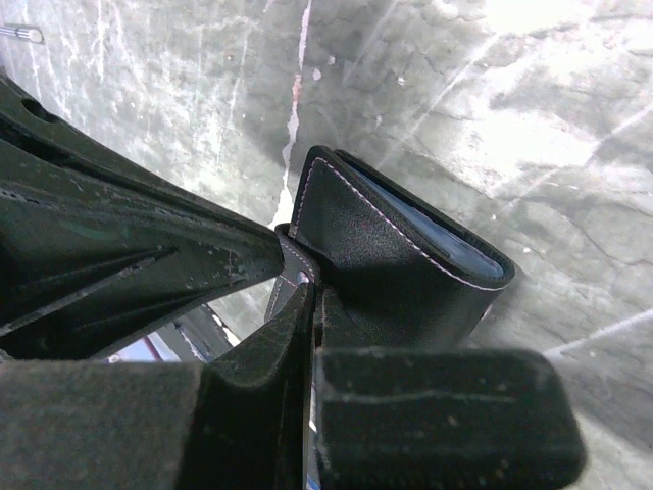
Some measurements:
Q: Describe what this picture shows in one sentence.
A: Black gripper fingers are closed on the edge of a black stitched wallet or card holder, above a grey, marble-like surface with white streaks.
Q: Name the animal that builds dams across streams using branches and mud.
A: The beaver
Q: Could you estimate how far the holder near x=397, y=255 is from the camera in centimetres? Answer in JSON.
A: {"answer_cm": 11.9}
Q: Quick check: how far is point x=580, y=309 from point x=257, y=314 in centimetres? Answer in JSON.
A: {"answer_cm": 18.1}
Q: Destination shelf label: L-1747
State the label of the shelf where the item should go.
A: L-1747
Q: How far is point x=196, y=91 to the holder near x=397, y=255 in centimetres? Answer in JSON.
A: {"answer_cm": 14.3}
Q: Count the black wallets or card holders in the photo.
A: One
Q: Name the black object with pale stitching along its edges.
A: A wallet or card holder
